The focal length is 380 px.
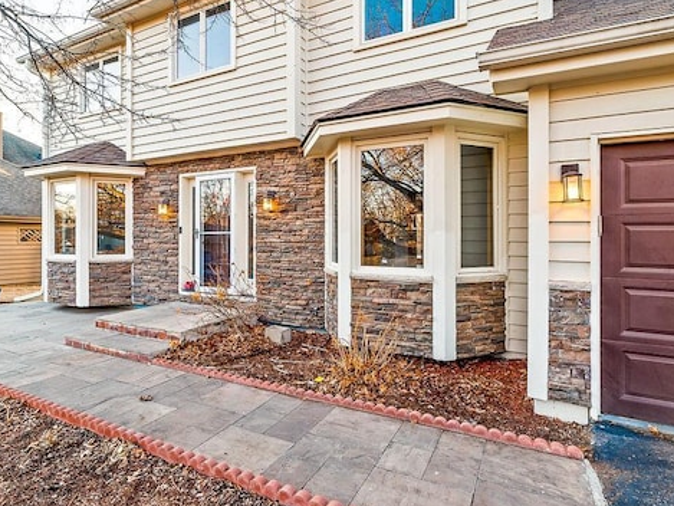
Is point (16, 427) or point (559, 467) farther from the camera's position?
point (16, 427)

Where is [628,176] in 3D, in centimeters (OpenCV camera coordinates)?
(240, -63, 299)

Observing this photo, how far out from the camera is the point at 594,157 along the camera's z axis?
303 cm

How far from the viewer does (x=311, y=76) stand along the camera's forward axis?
236 inches

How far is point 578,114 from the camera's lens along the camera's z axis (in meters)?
3.09

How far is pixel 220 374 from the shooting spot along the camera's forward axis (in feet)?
14.1

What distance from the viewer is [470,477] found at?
2.41 meters

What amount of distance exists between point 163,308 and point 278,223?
8.63ft

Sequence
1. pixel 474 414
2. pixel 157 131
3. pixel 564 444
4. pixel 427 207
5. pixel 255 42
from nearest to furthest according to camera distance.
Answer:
1. pixel 564 444
2. pixel 474 414
3. pixel 427 207
4. pixel 255 42
5. pixel 157 131

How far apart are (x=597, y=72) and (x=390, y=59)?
3.00 m

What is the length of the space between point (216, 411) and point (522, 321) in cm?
352

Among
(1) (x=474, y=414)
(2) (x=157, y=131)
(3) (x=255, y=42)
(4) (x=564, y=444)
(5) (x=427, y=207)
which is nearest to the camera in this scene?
(4) (x=564, y=444)

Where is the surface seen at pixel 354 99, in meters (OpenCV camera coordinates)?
(0.27, -2.25, 5.60)

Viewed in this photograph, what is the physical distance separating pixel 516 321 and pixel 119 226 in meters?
7.64

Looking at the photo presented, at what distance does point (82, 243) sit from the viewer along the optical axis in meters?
7.89

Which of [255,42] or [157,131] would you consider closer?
[255,42]

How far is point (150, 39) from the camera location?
7315 millimetres

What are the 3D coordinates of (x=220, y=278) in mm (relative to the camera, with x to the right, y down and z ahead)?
(-2077, 447, 7120)

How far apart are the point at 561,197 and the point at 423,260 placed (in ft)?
5.51

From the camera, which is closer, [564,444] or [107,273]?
[564,444]

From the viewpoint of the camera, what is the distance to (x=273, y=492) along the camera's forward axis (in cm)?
234

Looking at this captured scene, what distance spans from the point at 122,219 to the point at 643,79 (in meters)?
8.61

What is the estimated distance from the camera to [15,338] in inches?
242
